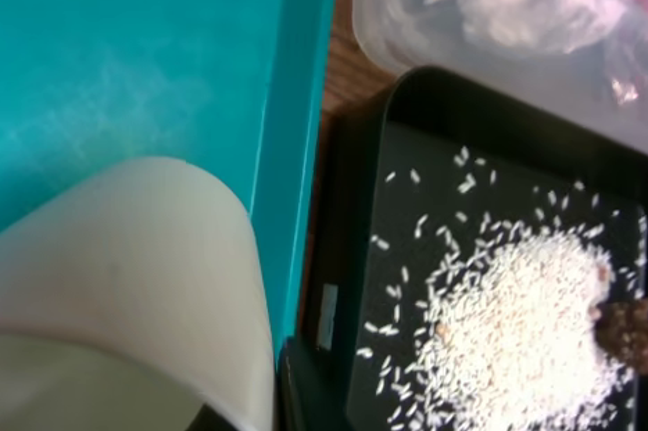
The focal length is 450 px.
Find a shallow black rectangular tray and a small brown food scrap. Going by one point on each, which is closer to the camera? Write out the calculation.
Shallow black rectangular tray: pixel (436, 103), depth ~ 18.1 cm
Small brown food scrap: pixel (630, 337), depth ~ 24.8 cm
Comparison: 18.1 < 24.8
Closer: shallow black rectangular tray
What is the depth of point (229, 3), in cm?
16.8
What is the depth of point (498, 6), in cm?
19.1
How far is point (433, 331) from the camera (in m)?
0.21
